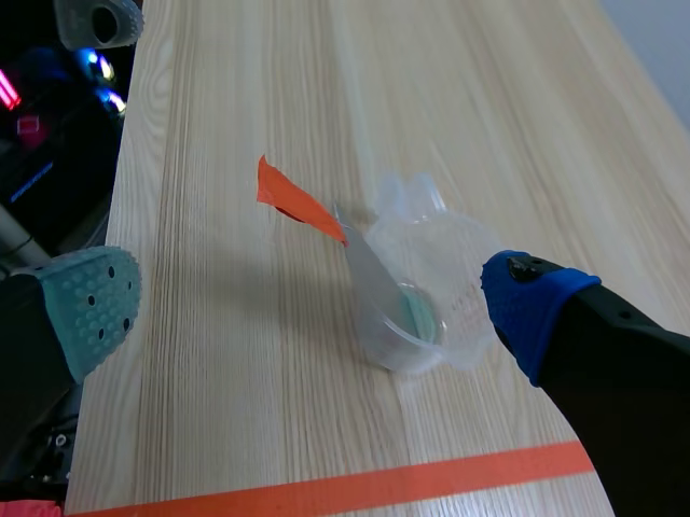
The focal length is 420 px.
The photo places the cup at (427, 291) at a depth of 34 cm.
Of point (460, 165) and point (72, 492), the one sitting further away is point (460, 165).
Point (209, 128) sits 39 cm from the camera.
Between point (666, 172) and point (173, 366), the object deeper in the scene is point (666, 172).
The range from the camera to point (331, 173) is 38 cm.
